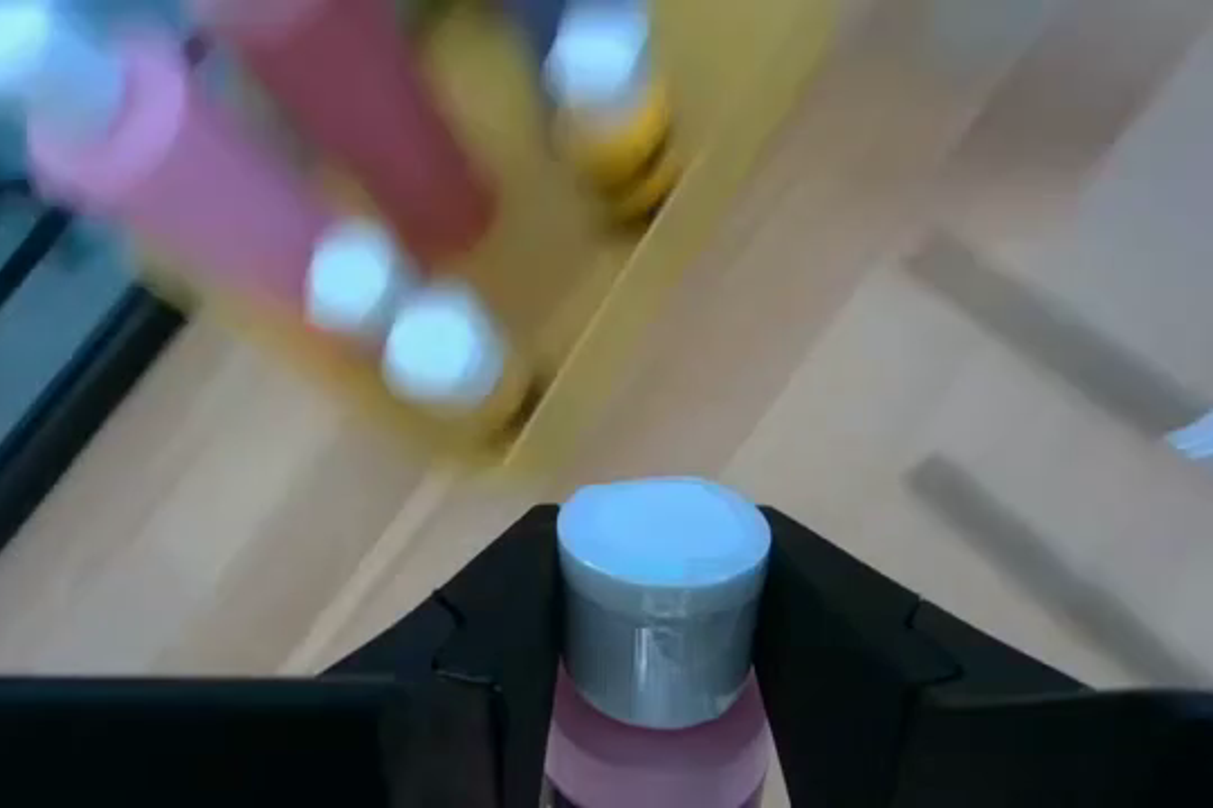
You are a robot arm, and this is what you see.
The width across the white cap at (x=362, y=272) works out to 2.9 cm.
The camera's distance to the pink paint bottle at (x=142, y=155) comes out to 18.5 cm.
